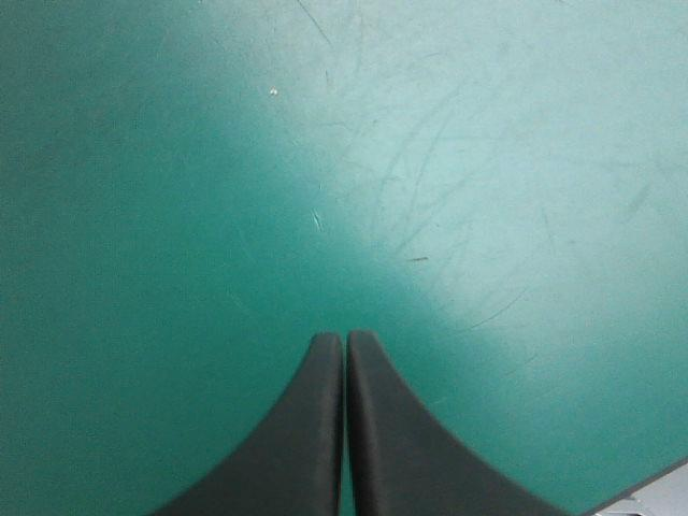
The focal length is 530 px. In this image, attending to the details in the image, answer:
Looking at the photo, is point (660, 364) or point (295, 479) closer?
point (295, 479)

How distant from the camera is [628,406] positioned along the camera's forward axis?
230 mm

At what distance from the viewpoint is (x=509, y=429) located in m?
0.236

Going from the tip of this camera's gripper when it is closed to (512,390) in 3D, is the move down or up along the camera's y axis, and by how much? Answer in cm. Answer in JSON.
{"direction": "down", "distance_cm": 3.9}

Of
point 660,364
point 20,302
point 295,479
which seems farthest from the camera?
point 20,302

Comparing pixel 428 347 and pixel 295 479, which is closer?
pixel 295 479

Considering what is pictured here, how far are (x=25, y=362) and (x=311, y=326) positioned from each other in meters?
0.146

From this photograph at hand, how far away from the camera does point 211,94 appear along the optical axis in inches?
10.55

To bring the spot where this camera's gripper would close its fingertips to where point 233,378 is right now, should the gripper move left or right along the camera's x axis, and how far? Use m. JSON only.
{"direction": "left", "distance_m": 0.052}

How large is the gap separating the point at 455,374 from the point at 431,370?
0.011 meters

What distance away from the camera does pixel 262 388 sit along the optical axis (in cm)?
25.2

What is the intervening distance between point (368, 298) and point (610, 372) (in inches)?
4.30

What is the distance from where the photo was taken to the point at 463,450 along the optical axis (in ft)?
0.239

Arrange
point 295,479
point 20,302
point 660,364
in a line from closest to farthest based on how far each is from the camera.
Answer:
point 295,479 < point 660,364 < point 20,302

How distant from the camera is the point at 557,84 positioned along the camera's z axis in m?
0.247

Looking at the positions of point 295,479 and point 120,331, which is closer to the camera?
point 295,479

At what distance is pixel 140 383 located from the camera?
260mm

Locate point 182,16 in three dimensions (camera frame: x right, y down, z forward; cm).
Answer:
(-8.0, -11.0, 27.3)

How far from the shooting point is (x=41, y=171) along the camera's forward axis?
0.907 feet

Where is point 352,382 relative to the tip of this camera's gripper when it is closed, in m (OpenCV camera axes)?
(0.001, -0.004, -0.023)

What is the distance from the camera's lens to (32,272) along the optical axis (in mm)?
272

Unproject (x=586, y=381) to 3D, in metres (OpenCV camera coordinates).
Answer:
(0.107, 0.065, 0.234)

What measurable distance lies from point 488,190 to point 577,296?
6.1 cm

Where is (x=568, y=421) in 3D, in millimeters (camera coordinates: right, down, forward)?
(99, 83, 233)

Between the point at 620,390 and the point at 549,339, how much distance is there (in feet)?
0.116

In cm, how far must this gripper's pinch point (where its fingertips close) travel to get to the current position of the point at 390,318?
12.9

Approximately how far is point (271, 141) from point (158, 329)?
0.108 meters
